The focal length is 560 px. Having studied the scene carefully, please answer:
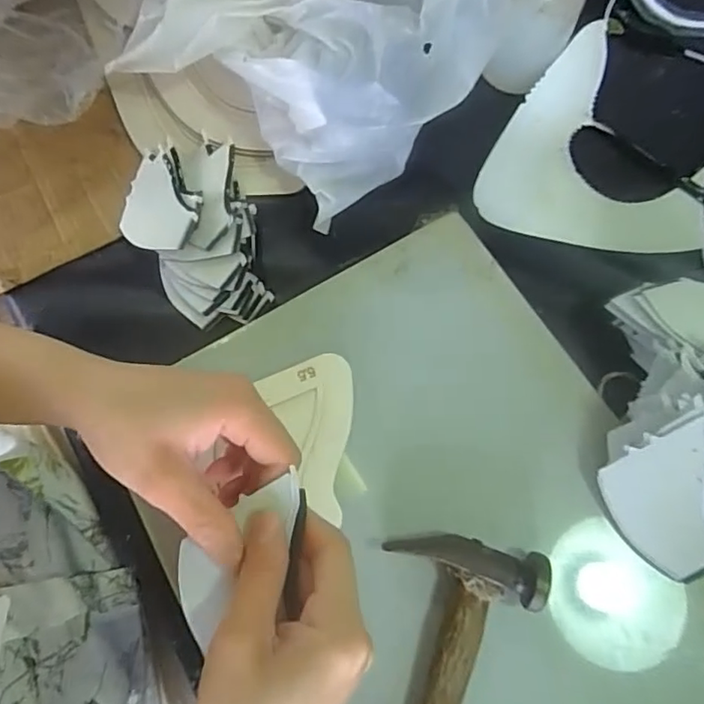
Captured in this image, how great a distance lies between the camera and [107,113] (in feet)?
1.49

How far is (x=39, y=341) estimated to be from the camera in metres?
0.29

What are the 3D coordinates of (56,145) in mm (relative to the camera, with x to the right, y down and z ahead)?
(-244, -171, 442)

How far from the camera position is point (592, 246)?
1.399 ft

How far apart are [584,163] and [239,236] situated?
281 millimetres

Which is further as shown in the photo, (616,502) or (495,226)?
(495,226)

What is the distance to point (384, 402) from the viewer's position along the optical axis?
384mm

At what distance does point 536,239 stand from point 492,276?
0.186 feet

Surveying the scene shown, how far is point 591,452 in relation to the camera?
0.37 m

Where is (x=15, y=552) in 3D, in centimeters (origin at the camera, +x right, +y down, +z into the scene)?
(-18.9, 11.1, 31.1)

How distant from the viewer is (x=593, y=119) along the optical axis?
0.46 m

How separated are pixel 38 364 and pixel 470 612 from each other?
26.2 cm

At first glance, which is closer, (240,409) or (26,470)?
(240,409)

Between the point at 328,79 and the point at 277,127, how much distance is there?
0.09 m

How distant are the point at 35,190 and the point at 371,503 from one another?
1.153 ft

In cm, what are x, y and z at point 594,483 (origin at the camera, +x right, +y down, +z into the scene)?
(14.9, 8.1, 36.2)

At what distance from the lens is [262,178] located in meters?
0.44

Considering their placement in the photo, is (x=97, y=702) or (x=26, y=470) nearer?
(x=97, y=702)

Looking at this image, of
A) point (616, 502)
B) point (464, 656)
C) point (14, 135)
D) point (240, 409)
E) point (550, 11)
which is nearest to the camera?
point (240, 409)

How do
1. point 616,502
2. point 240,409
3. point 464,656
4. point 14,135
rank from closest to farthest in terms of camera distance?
point 240,409 < point 464,656 < point 616,502 < point 14,135

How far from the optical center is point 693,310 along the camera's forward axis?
1.146ft

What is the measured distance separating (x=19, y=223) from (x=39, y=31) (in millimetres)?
187

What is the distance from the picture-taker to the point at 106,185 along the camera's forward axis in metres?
0.43
